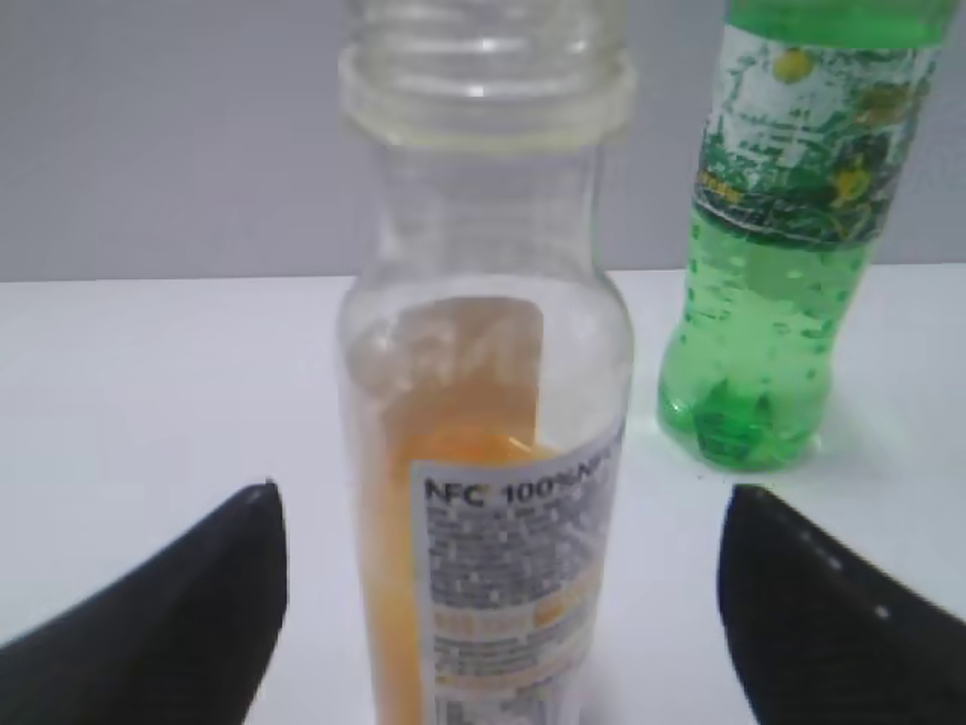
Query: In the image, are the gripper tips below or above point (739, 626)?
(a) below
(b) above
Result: b
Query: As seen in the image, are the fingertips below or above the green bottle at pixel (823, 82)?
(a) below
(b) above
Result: a
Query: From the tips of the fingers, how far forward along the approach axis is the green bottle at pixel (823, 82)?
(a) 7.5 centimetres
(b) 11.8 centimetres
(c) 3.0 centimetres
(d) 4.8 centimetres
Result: b
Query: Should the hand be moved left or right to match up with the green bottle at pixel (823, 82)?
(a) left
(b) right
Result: b
